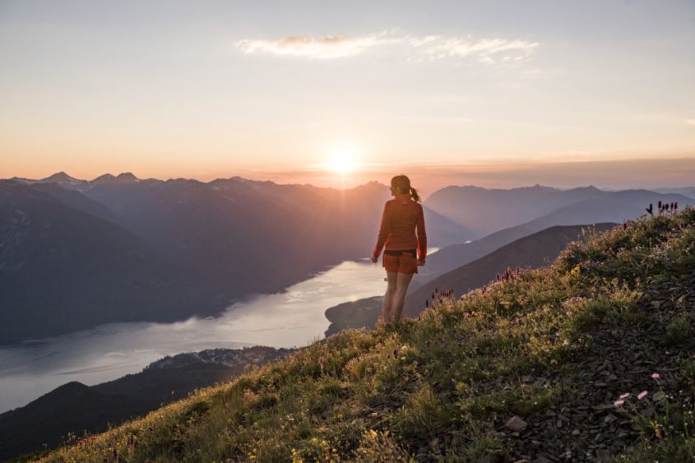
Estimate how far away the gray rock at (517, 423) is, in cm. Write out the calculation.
Edges: (504, 424), (527, 423)
True size ≈ 23.1 cm
Apparent size = √((527 - 504)² + (424 - 423)²) = 23 px
Focal length ≈ 390 px
Depth = focal length · true size / apparent size = 390 · 23.1 / 23 = 391.7 cm
